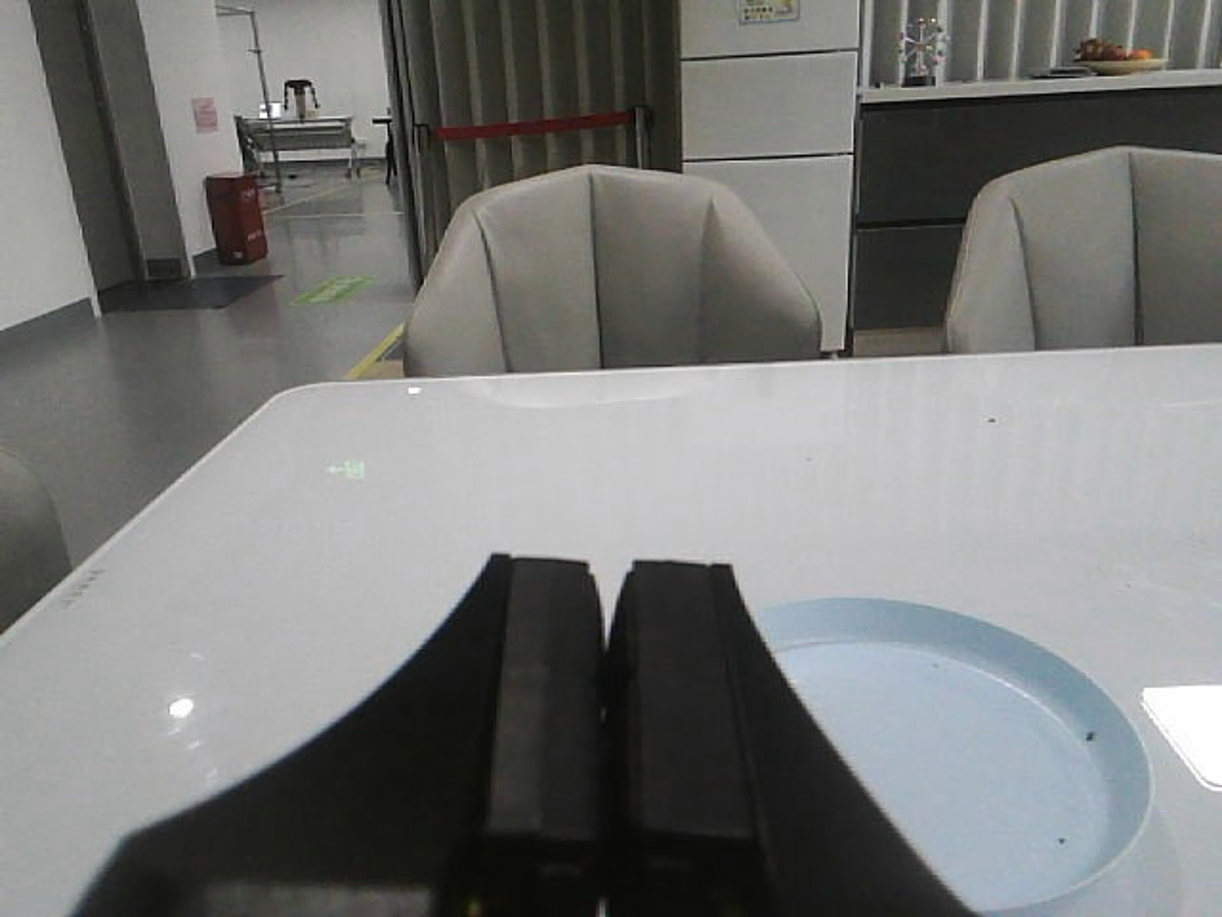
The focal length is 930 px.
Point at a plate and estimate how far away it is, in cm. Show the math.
Location: (955, 744)
Edge pixels: (871, 600), (1096, 875)
Span in the image = √((1096 − 871)² + (875 − 600)²) = 355 px
True span ≈ 15.6 cm
Distance = focal length × true span / span in the image = 930 × 15.6 / 355 = 40.9 cm
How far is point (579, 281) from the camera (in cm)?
118.8
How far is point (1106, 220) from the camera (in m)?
1.070
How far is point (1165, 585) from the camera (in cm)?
49.6
